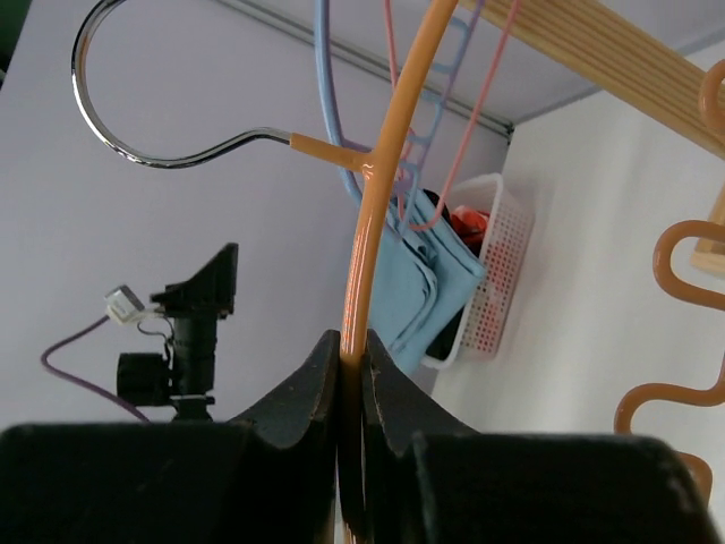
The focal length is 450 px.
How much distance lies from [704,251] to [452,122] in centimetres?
65.8

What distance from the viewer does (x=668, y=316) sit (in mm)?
501

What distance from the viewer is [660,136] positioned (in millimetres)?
589

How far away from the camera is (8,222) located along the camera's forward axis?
2.509 ft

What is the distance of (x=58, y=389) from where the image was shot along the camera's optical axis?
804 millimetres

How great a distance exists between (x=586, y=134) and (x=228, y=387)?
807 mm

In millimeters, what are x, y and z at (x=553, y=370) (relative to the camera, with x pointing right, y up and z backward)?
(276, -136, -639)

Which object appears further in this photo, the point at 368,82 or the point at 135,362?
the point at 368,82

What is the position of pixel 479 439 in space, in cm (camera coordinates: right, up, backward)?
(0.9, -1.3, -3.4)

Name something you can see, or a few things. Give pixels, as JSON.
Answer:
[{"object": "hanger rod", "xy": [374, 193]}]

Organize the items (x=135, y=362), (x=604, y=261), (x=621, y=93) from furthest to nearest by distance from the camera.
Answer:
(x=604, y=261), (x=135, y=362), (x=621, y=93)

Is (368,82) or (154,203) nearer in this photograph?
(154,203)

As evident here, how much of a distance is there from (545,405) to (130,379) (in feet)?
1.853

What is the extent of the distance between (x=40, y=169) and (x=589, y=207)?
3.026 ft

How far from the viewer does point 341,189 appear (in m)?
0.932

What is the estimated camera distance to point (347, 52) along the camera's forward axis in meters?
0.894

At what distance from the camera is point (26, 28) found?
29.57 inches

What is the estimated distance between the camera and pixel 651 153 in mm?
594
